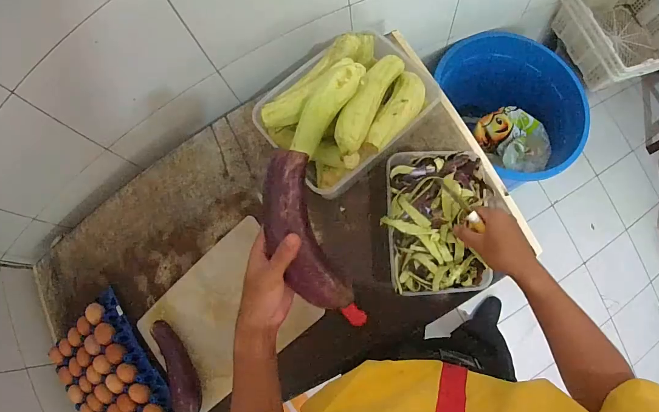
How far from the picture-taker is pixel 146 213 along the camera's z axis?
70.6cm

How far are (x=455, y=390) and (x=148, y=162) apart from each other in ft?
2.363

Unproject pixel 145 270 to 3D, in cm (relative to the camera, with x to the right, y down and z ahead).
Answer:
(-37.3, 12.2, 67.6)

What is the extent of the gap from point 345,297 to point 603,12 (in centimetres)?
134.6

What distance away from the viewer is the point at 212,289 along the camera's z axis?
2.125 ft

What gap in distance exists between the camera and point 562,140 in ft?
3.286

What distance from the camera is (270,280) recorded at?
1.336 ft

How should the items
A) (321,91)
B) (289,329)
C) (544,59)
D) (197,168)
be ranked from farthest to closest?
(544,59) → (197,168) → (289,329) → (321,91)

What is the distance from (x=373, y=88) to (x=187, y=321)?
1.687ft

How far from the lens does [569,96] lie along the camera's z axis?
947 millimetres

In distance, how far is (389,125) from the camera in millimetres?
560

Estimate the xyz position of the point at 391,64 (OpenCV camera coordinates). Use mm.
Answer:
(96, -237, 586)

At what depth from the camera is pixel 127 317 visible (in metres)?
0.645

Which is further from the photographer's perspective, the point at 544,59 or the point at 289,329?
the point at 544,59

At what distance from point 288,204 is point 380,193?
0.291 meters

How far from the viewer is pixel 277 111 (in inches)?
22.34

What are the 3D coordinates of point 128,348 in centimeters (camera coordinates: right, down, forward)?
(-40.3, 26.3, 61.1)

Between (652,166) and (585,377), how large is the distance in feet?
5.084

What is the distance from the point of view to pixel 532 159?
1048 mm

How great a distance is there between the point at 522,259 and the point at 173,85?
652 millimetres

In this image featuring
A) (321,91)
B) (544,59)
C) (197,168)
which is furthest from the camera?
(544,59)

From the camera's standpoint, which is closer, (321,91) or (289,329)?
(321,91)
